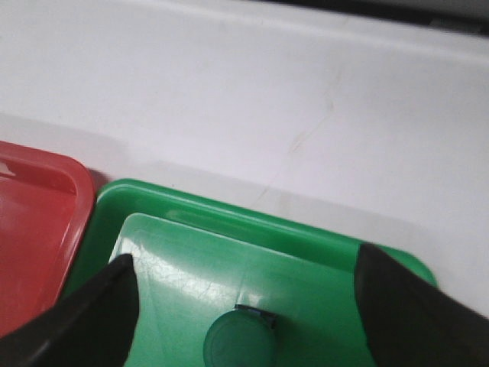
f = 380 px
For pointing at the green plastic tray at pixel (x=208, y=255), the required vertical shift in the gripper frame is down.
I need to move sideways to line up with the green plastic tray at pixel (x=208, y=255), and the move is 1.2 inches left.
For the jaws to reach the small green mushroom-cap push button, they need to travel 0.2 inches left, 2.9 inches down and 2.1 inches forward.
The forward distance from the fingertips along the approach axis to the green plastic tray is 5.7 inches.
